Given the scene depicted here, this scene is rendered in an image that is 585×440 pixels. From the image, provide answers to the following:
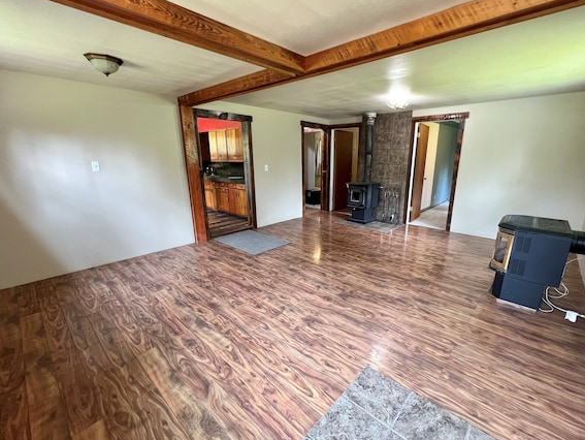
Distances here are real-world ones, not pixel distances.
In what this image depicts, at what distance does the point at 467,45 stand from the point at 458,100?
2.44 meters

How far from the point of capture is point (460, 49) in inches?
76.9

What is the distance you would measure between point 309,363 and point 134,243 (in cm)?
322

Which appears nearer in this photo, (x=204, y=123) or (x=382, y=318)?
(x=382, y=318)

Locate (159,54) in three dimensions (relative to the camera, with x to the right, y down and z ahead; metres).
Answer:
(-1.10, -1.38, 2.23)

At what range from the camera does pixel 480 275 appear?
9.74 feet

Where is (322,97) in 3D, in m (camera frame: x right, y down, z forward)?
(0.46, -1.81, 3.81)

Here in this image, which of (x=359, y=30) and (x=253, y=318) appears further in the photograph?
(x=253, y=318)

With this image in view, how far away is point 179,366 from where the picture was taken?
5.98 ft

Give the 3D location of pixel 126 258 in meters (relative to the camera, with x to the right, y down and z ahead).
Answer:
(-2.35, 0.56, 3.77)

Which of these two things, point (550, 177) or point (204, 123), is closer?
point (550, 177)

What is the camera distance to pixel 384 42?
176cm

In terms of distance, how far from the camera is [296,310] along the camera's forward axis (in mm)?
2413

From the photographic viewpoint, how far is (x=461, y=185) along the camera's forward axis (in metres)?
4.41

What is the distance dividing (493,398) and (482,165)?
3.91 m

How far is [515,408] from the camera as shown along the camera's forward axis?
140 centimetres

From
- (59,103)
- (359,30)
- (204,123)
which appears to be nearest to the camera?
(359,30)

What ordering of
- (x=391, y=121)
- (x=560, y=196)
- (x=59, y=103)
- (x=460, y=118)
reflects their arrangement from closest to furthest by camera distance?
(x=59, y=103) < (x=560, y=196) < (x=460, y=118) < (x=391, y=121)

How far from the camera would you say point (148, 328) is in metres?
2.23

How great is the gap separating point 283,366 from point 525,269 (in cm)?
233

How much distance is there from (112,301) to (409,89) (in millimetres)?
4215

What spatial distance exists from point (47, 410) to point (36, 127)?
2885mm

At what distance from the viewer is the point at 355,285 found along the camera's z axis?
2.84 meters
